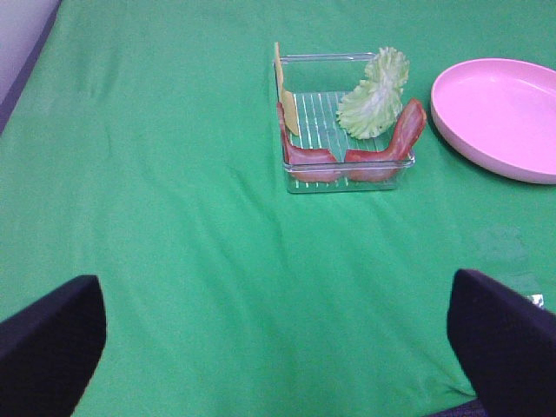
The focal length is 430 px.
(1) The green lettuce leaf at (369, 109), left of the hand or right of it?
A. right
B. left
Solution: A
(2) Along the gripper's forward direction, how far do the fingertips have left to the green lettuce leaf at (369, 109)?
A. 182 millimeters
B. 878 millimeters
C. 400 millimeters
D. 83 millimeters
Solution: C
